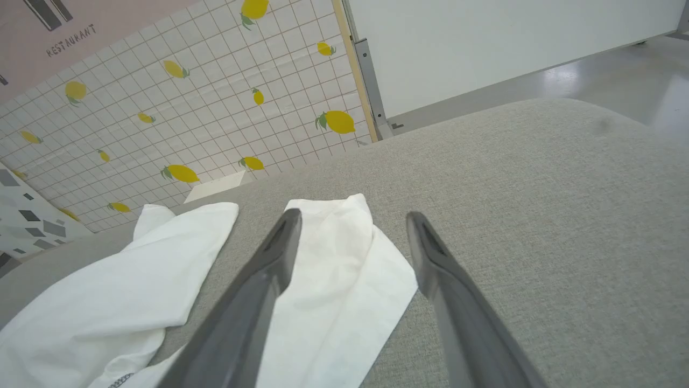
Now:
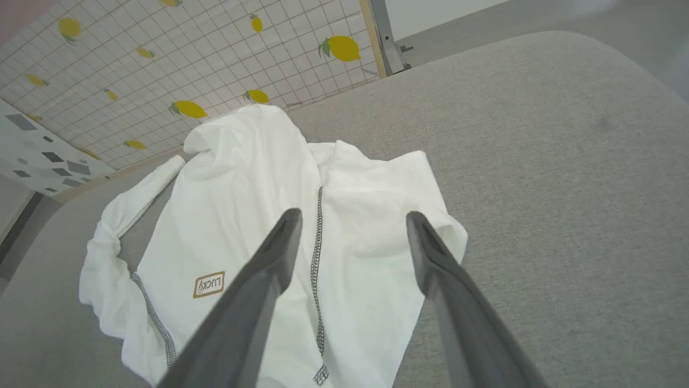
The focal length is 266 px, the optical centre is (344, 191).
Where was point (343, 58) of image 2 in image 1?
[339, 130]
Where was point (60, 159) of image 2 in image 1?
[36, 218]
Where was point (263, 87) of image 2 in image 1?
[259, 155]
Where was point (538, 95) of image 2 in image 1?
[549, 149]
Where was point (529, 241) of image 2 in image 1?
[587, 314]
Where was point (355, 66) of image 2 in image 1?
[350, 138]
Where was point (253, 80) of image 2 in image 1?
[250, 148]
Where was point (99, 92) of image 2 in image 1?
[92, 152]
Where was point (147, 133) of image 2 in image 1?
[133, 196]
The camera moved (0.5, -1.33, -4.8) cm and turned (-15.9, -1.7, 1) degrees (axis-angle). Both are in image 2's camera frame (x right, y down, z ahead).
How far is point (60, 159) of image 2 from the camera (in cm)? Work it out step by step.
Match in image 1: (36, 218)
Lens distortion: too large to triangulate
Depth by eye ≈ 111.5 cm
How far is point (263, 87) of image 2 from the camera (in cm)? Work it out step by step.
Match in image 1: (259, 155)
Lens distortion: small
Without the rotation = (259, 155) rotated by (15.9, 1.7, -1) degrees = (260, 77)
Shift in y = 77 − 87 = -10 px
Pixels from centre = 77 − 191 = -114 px
Depth = (focal length × move down − pixels from centre × move ahead) / shift = (266 × (-1.33) − (-114) × (-4.8)) / (-10) = (-353.78 − 547.2) / (-10) = -900.98 / (-10) = 90.1 cm
